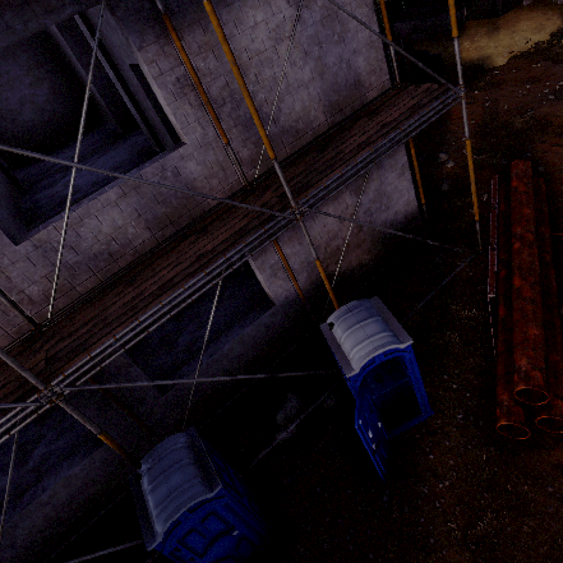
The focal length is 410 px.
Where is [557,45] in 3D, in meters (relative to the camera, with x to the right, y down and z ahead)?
(11.62, -9.95, 15.89)

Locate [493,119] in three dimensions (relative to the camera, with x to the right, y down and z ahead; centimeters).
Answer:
(756, -580, 1380)

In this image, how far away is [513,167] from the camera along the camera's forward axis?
33.4 feet

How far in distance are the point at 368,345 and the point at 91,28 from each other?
8522 millimetres

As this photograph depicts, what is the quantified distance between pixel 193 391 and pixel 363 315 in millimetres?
3933

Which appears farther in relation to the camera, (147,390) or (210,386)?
(210,386)

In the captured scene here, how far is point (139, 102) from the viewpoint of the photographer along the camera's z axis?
30.3 feet

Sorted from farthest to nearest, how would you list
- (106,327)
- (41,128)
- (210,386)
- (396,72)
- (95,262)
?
(41,128) → (210,386) → (396,72) → (95,262) → (106,327)

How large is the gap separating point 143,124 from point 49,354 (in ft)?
20.2

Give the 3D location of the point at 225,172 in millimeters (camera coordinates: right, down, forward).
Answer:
(-993, -1959, 7114)

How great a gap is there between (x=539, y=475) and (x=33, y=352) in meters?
7.66

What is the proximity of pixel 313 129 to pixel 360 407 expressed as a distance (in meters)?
5.07

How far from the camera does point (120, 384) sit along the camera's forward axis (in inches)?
224

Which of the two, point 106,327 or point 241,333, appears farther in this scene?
point 241,333

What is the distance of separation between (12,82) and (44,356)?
13432mm

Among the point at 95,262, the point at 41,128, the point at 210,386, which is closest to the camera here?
the point at 95,262

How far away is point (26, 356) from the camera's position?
5.92 m

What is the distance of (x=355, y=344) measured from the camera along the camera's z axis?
6453mm

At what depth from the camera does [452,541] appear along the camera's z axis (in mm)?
6419

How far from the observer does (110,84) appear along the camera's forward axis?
12259 mm

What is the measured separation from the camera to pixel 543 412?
21.4 feet

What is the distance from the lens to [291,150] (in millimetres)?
7642

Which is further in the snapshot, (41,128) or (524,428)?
(41,128)
